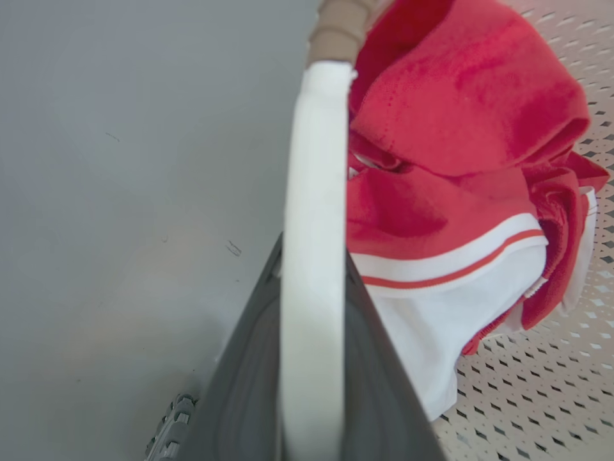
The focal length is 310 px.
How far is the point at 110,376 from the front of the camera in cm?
40.0

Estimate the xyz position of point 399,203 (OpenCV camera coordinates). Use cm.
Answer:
(3.5, -1.0, 12.0)

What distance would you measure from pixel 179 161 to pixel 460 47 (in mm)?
352

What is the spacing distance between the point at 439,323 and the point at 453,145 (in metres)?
0.069

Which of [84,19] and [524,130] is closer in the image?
[524,130]

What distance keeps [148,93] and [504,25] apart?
0.381 meters

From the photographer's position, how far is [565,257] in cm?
18.1

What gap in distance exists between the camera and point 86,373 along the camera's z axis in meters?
0.394

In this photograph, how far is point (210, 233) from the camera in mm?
403

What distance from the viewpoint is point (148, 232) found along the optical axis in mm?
389

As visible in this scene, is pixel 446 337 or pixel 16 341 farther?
pixel 16 341

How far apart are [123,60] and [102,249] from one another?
23.1 centimetres

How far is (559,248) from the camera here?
17.2 cm

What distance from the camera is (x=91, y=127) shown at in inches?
14.17

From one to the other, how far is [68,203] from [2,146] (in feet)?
0.321

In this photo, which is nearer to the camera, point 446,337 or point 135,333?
point 446,337

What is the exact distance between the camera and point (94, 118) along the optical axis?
0.359 meters

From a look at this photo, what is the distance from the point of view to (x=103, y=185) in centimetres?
37.1

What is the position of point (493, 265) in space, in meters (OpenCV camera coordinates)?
(0.071, 0.013, 0.120)

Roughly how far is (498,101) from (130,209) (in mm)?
394

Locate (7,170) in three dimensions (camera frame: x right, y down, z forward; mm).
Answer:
(-354, -70, 346)
